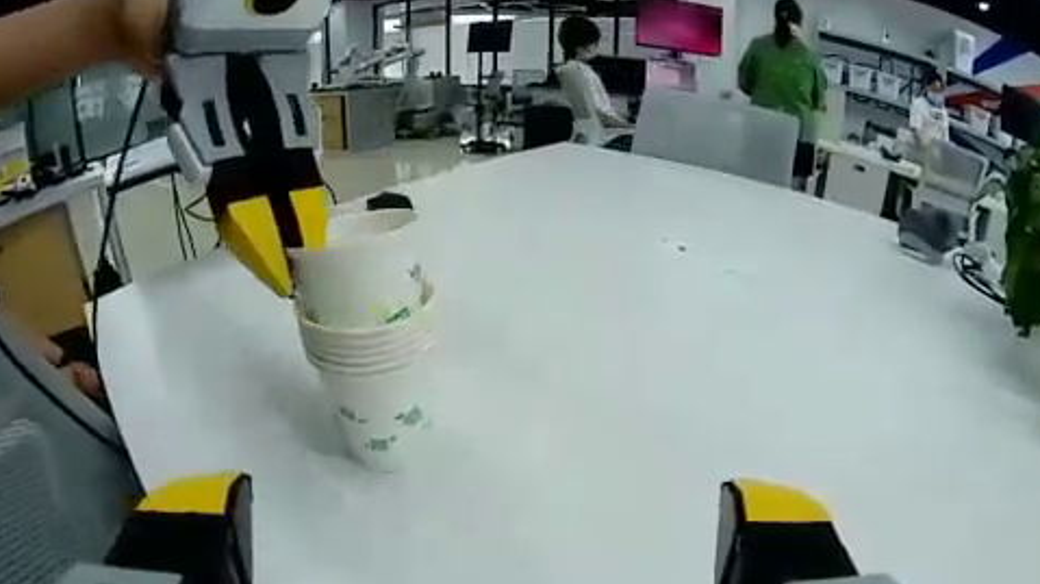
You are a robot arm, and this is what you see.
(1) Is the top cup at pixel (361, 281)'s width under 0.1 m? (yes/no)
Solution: yes
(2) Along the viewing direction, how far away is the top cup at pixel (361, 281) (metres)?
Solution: I'd estimate 0.192 m.
